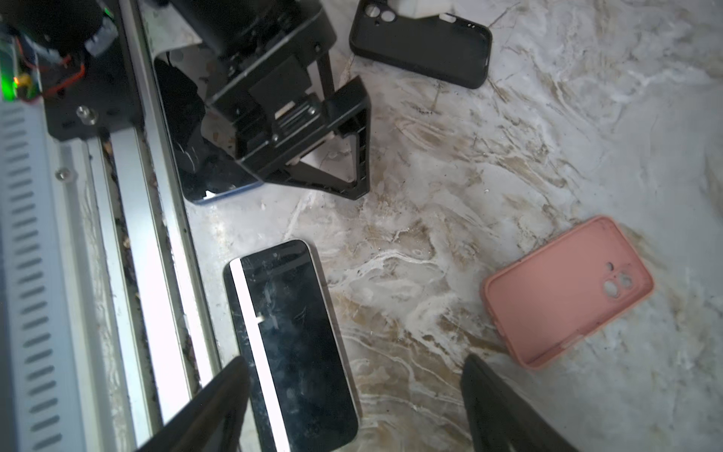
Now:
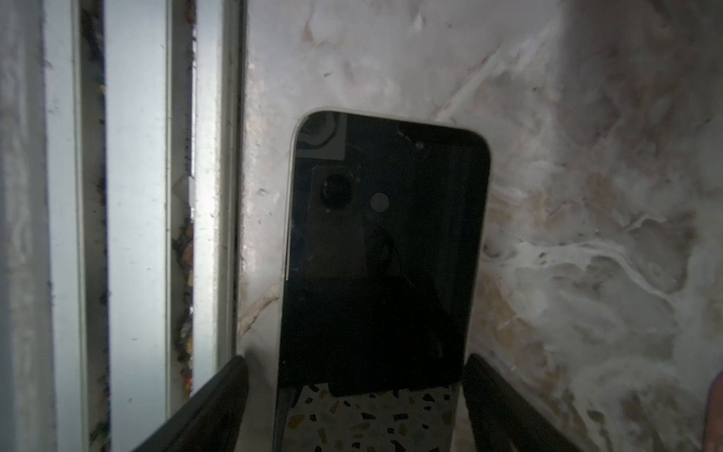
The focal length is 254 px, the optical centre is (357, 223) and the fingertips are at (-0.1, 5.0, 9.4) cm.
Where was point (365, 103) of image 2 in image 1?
[252, 247]
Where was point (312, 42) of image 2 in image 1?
[221, 235]
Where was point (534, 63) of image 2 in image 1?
[317, 197]
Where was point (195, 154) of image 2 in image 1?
[184, 304]
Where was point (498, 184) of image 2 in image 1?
[323, 250]
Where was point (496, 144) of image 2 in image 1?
[315, 235]
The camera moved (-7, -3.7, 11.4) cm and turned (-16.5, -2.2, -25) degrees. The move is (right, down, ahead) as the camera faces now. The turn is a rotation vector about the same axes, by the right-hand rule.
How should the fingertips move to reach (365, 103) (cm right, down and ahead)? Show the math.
In image 1: (252, 247)
Lens distortion: small
With the camera's turn undone = (252, 247) rotated by (16.5, 2.2, 25) degrees = (275, 129)
Disparity in x = 275 − 365 = -90 px
Pixels from centre = 275 − 357 = -82 px
Depth = (focal length × move right − pixels from centre × move ahead) / disparity = (254 × (-7) − (-82) × 11.4) / (-90) = (-1778 − (-934.8)) / (-90) = -843.2 / (-90) = 9.4 cm
Right of the camera ≈ 0.3 cm
Down from the camera ≈ -4.2 cm
Offset = (right, down, depth) − fingertips = (0.3, -4.2, 9.4) − (-0.1, 5.0, 9.4) = (0.4, -9.2, 0.0) cm
Is that point where the fingertips would close? no
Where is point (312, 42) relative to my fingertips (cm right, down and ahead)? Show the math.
In image 1: (221, 235)
Lens distortion: small
With the camera's turn undone = (221, 235) rotated by (16.5, 2.2, 25) degrees = (249, 103)
Disparity in x = 249 − 312 = -63 px
Pixels from centre = 249 − 357 = -108 px
Depth = (focal length × move right − pixels from centre × move ahead) / disparity = (254 × (-7) − (-108) × 11.4) / (-63) = (-1778 − (-1231.2)) / (-63) = -546.8 / (-63) = 8.7 cm
Right of the camera ≈ -1.5 cm
Down from the camera ≈ -5.9 cm
Offset = (right, down, depth) − fingertips = (-1.5, -5.9, 8.7) − (-0.1, 5.0, 9.4) = (-1.4, -10.9, -0.7) cm
Is that point where the fingertips would close? no
